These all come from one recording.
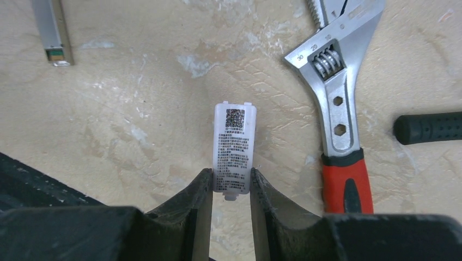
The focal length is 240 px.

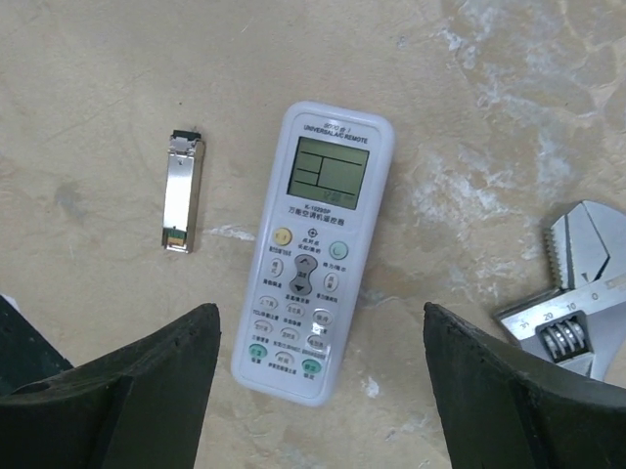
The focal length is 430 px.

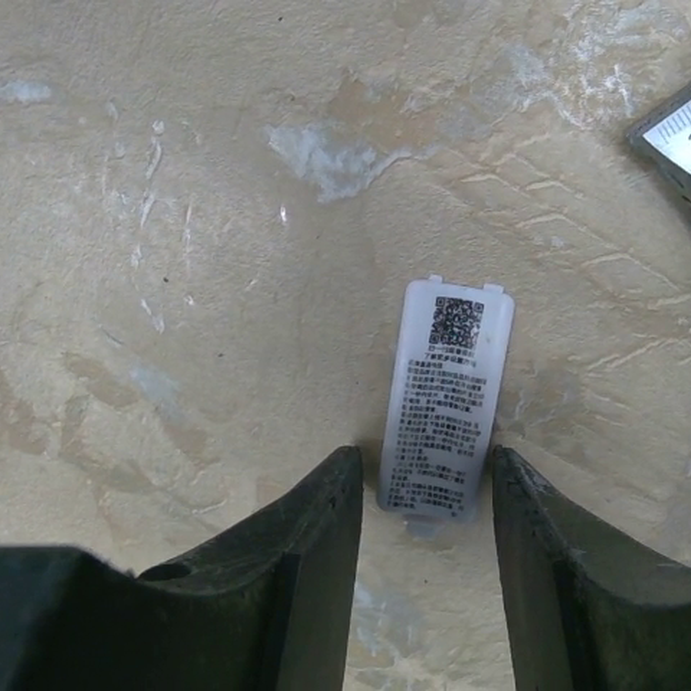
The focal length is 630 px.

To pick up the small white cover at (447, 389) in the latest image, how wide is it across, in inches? 1.0 in
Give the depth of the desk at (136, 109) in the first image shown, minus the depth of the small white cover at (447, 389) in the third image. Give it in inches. 1.3 in
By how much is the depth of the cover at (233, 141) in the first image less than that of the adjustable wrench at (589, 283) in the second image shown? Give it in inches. 1.3 in
